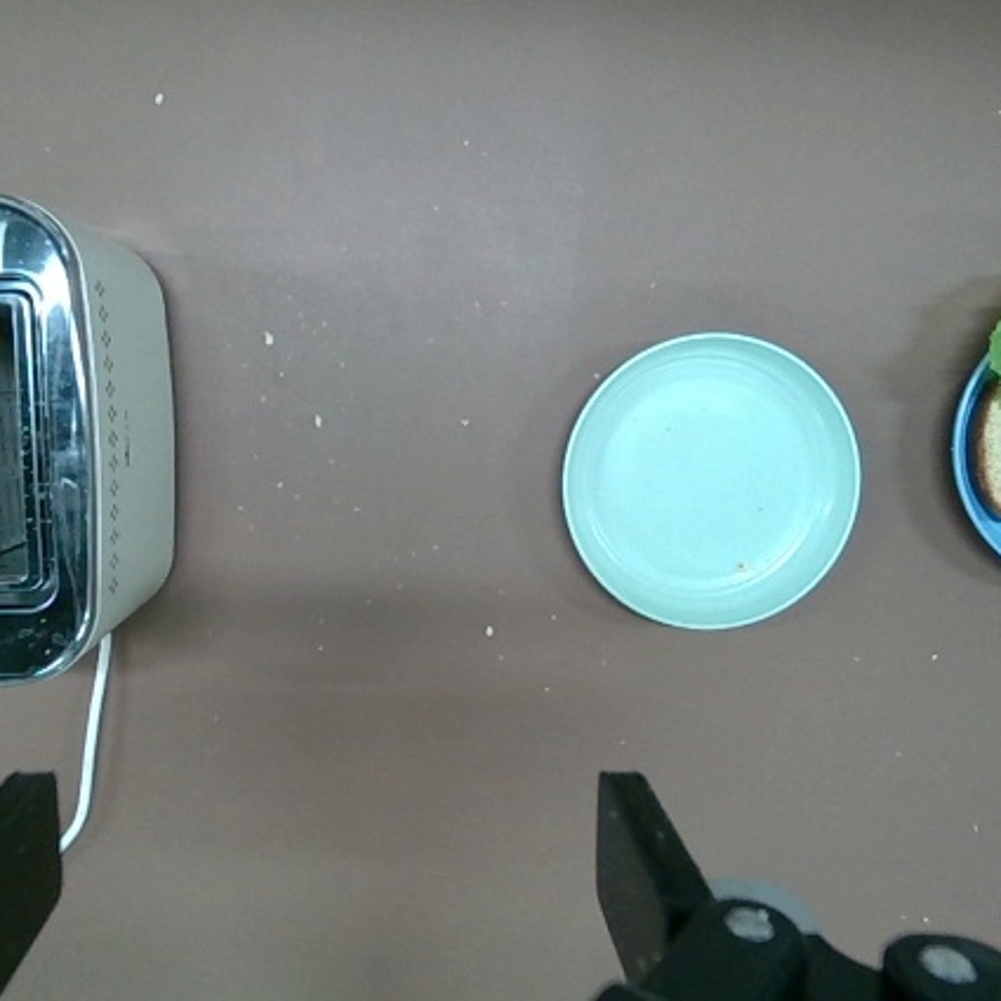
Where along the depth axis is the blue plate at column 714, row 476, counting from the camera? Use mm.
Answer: 622
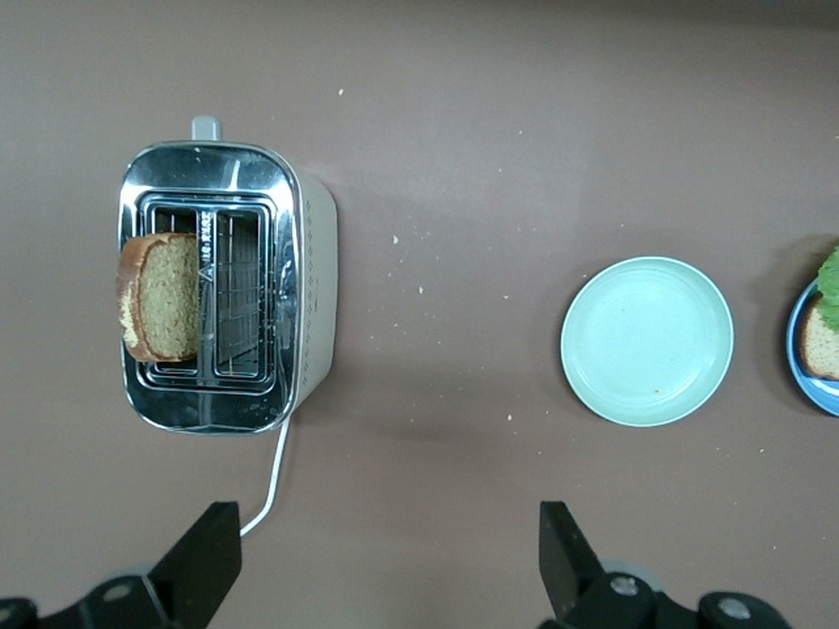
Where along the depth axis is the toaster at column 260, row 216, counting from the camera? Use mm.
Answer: 412
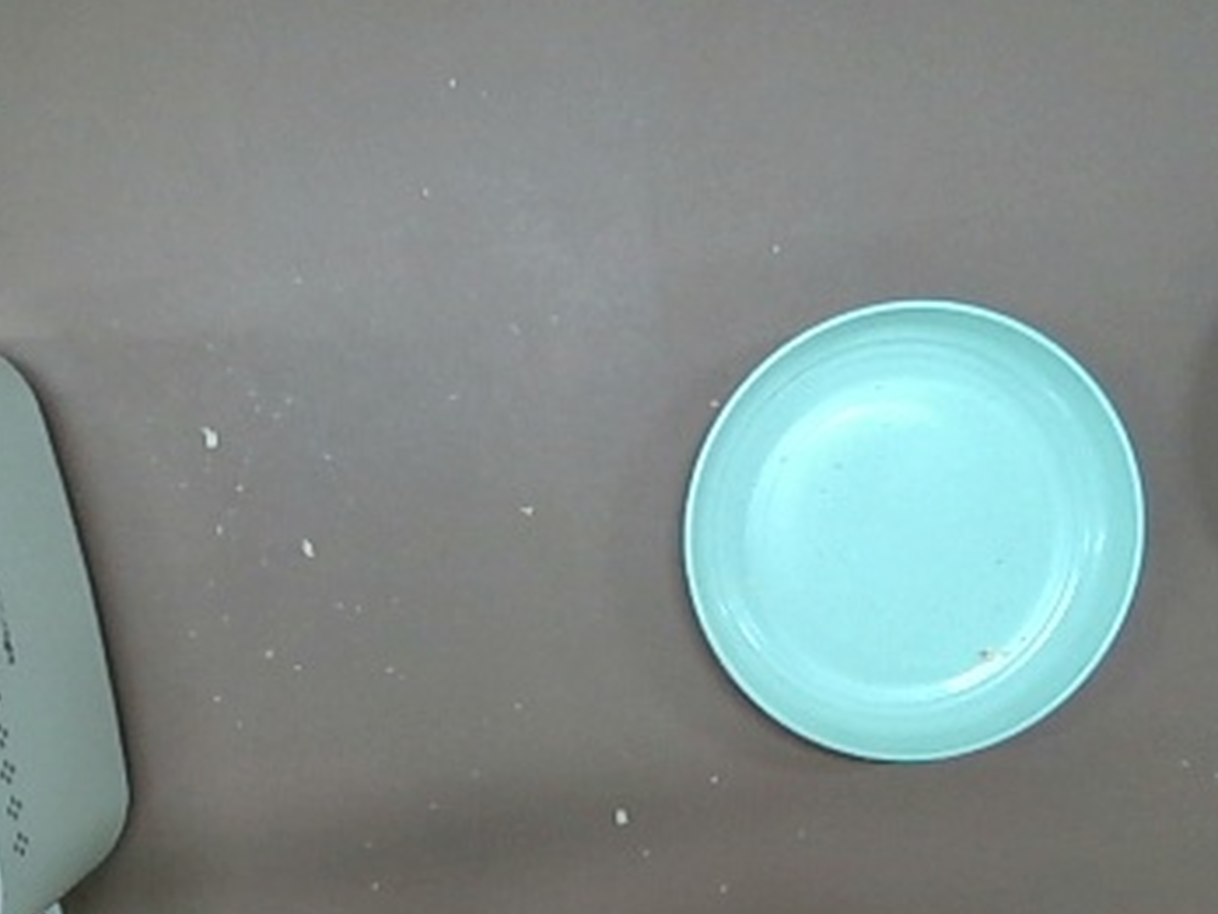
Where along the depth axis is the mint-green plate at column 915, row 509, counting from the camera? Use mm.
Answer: 601
